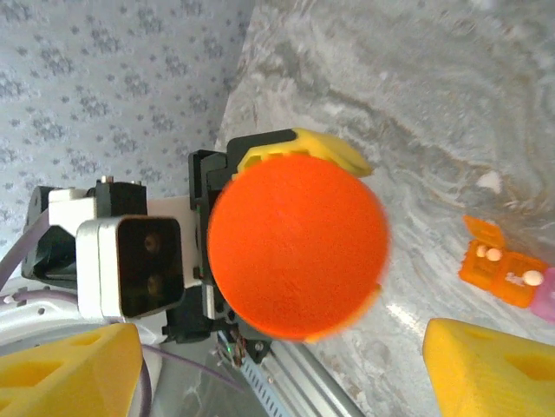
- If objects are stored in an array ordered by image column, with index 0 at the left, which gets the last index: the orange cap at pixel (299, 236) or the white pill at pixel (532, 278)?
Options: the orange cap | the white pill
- the white pill
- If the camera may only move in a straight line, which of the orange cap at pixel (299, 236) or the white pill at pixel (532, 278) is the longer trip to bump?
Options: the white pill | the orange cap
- the white pill
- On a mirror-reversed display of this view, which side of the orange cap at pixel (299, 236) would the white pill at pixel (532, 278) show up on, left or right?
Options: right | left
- left
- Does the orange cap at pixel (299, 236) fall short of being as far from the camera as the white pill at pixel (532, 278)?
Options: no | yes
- yes
